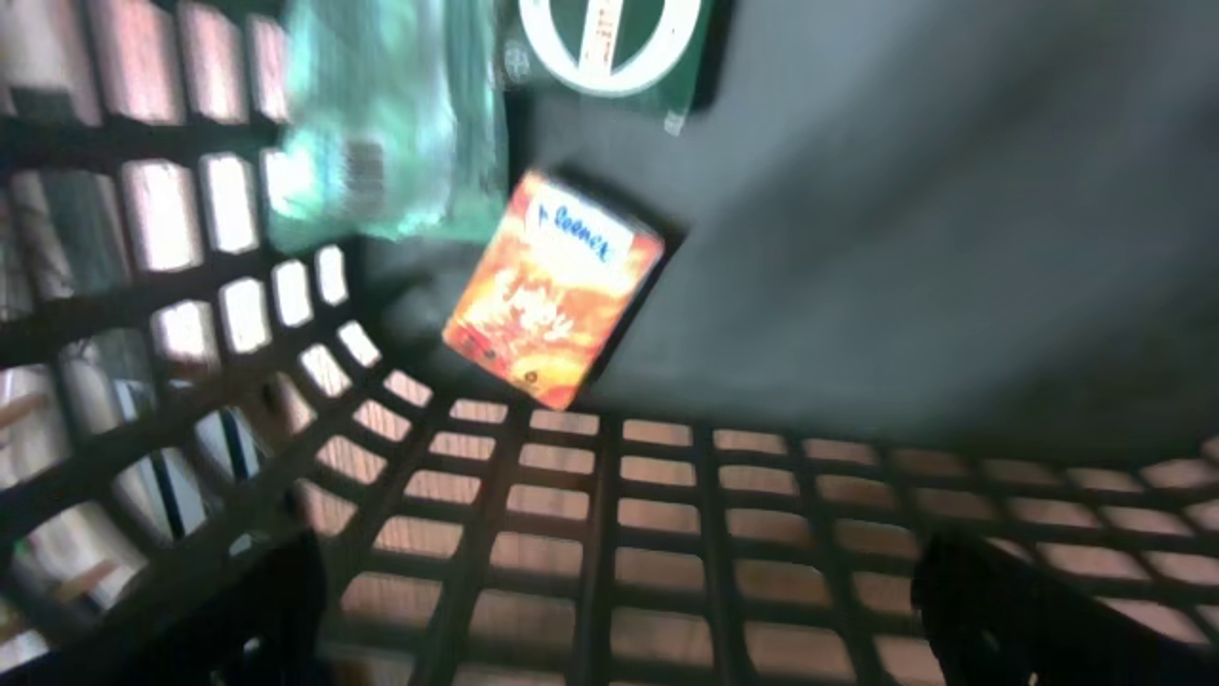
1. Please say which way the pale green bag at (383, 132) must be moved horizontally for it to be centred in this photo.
Right.
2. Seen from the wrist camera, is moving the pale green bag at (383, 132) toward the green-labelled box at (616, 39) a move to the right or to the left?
Right.
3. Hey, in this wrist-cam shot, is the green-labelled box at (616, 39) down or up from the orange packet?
Up.
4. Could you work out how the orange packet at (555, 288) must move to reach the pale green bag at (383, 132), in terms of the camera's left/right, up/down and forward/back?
Left: 1.9 inches, up: 1.7 inches, back: 1.2 inches.
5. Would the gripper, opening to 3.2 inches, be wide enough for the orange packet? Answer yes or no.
Yes.
